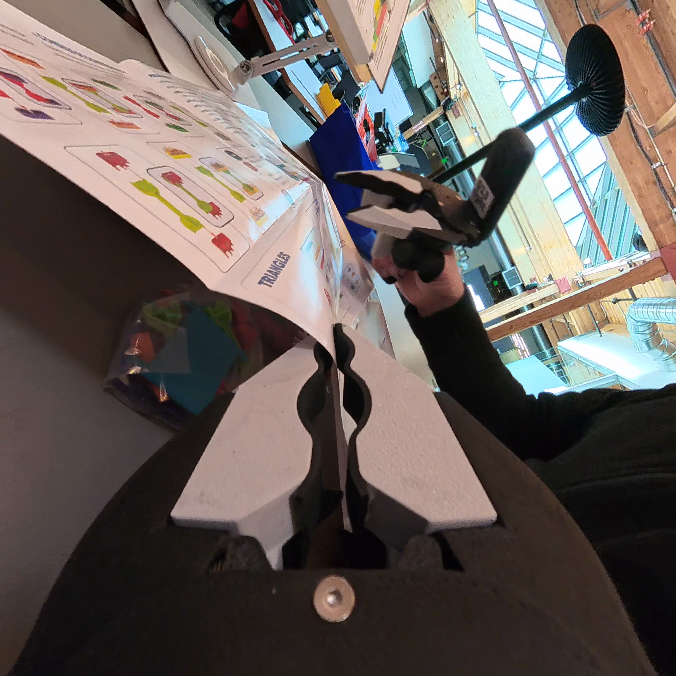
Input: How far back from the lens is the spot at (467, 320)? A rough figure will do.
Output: Approximately 46cm
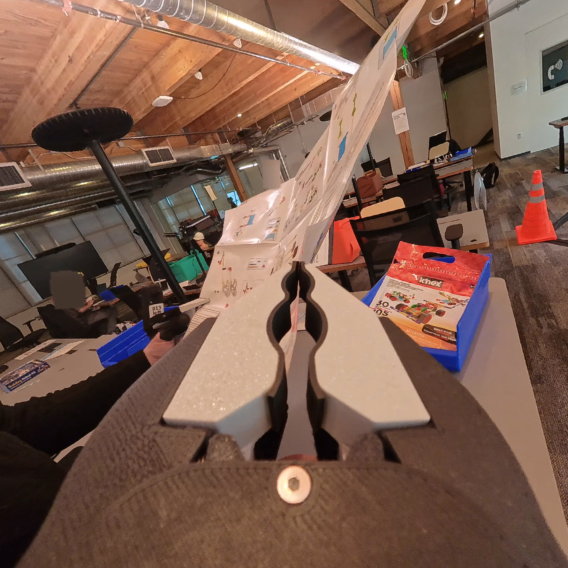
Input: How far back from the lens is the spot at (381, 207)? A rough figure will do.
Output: Approximately 217cm
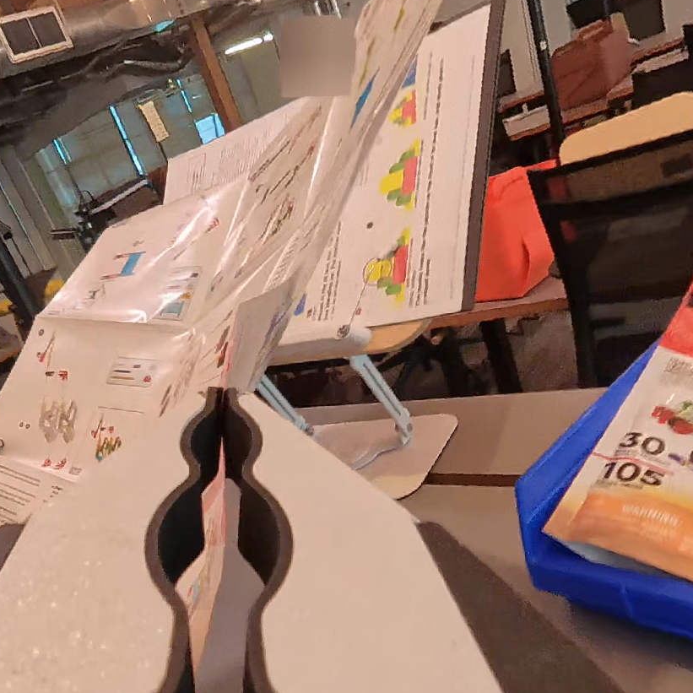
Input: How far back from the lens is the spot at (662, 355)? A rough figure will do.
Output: Approximately 58cm
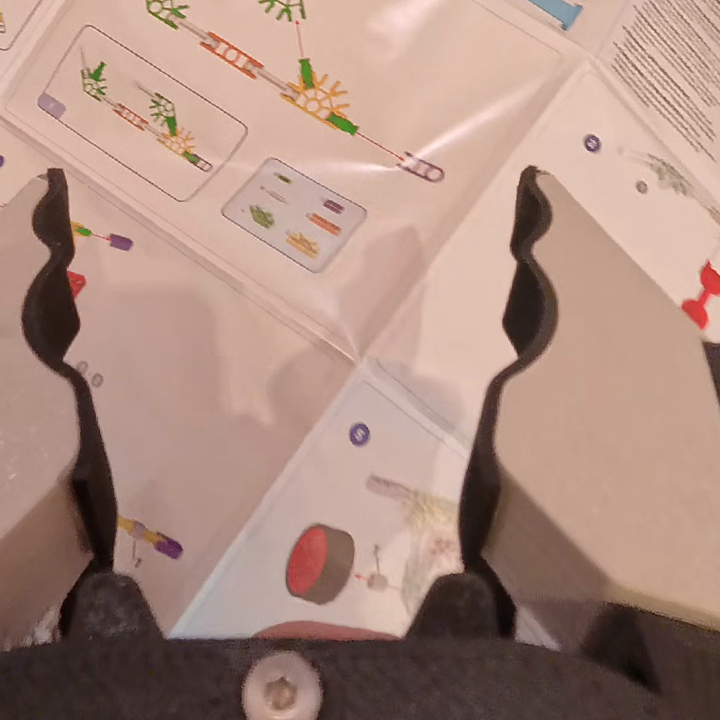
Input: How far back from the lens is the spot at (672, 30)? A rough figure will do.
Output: Approximately 28cm
